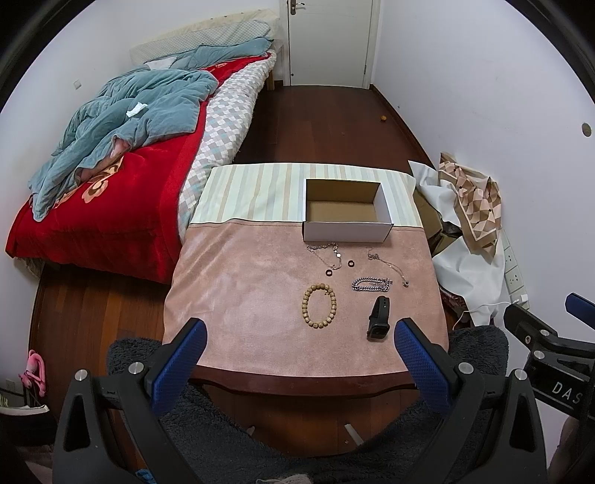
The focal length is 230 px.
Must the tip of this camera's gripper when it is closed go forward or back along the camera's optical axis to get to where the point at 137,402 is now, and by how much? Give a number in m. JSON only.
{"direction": "back", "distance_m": 0.084}

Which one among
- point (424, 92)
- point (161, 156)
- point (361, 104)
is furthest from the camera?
point (361, 104)

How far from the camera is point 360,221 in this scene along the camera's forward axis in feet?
1.684

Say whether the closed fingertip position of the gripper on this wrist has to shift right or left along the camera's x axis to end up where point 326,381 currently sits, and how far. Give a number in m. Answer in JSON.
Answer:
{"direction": "right", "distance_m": 0.048}

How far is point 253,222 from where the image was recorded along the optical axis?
1.684ft

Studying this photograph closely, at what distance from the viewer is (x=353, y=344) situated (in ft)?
1.257

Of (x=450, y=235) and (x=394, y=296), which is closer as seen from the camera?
(x=394, y=296)

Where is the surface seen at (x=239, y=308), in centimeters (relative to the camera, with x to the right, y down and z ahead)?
(-11.4, 10.6, 41.7)

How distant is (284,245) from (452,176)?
93.0cm

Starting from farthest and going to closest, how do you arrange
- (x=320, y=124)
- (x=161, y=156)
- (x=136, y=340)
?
(x=320, y=124), (x=161, y=156), (x=136, y=340)

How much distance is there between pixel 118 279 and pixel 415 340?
1.303m

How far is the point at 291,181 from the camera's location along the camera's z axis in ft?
1.899

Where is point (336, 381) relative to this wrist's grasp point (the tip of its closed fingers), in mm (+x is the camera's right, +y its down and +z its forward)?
(66, 192, 222)

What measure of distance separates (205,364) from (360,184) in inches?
19.52

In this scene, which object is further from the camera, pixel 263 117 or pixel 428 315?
pixel 263 117

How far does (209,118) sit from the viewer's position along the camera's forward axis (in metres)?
0.719

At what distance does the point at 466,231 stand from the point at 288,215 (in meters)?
0.751

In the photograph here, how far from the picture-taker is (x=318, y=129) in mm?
1495

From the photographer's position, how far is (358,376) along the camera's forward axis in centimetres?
35.3

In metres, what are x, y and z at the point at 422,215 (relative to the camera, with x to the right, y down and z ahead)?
(0.560, -0.169, 0.919)

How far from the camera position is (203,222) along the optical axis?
516 mm

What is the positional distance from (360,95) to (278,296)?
2330 millimetres

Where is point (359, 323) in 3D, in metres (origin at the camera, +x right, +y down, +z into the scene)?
(0.112, 0.133, 0.402)

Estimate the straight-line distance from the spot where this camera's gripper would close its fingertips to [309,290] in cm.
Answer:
30.3

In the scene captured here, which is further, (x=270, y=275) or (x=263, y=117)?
(x=263, y=117)

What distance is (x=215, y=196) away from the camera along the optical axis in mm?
557

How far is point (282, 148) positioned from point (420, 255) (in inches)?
46.94
